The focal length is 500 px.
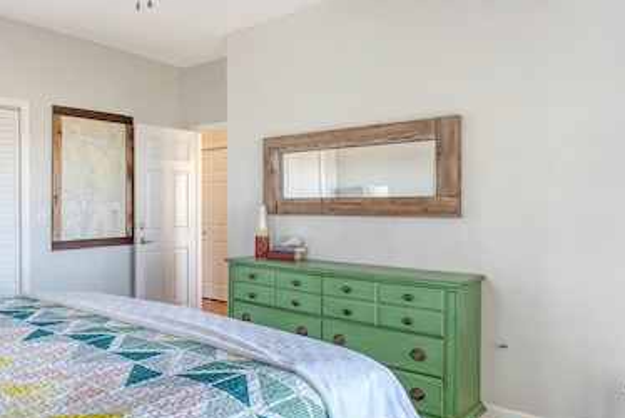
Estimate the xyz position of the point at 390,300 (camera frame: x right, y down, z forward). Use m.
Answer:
(0.40, 0.49, 2.77)

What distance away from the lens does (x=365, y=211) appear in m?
3.29

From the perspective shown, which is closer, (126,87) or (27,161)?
(27,161)

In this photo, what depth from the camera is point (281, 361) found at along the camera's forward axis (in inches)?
56.9

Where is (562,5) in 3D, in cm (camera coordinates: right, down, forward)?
(121, -101, 273)

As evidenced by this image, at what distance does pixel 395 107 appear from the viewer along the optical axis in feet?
10.6

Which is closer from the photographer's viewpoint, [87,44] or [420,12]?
[420,12]

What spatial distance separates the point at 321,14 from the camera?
348cm

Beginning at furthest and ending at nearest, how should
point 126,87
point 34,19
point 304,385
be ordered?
point 126,87 → point 34,19 → point 304,385

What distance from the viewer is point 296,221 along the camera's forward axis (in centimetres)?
363

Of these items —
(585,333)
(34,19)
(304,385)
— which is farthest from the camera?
(34,19)

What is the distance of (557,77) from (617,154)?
0.47 metres

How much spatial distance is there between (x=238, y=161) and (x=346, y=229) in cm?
110

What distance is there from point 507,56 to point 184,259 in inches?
126

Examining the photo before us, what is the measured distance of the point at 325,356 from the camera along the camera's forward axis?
1.57 m

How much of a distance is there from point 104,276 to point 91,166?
949 millimetres

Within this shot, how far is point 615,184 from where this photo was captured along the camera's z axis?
8.56 ft

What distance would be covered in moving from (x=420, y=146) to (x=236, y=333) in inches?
72.4

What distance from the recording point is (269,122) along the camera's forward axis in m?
3.74

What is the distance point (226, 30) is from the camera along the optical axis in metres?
3.85

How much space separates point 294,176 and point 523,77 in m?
1.52

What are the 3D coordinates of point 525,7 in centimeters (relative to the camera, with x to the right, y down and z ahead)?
(108, -105, 282)

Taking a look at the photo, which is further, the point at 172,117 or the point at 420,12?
the point at 172,117
